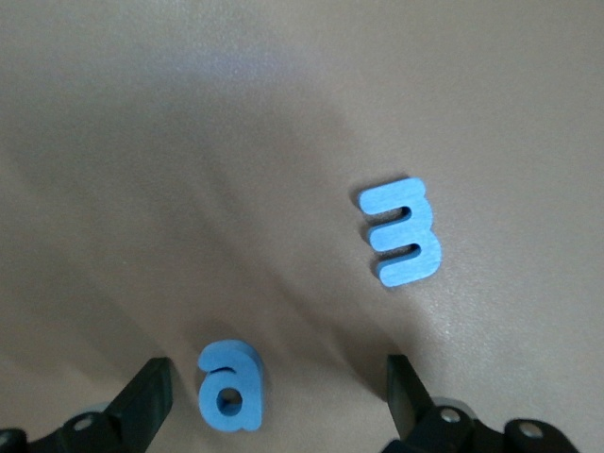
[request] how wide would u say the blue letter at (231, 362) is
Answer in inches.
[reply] ~0.9 inches.
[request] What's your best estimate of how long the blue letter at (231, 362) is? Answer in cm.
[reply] ~3.4 centimetres.
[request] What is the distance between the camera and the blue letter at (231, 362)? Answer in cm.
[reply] ~13.5 centimetres.
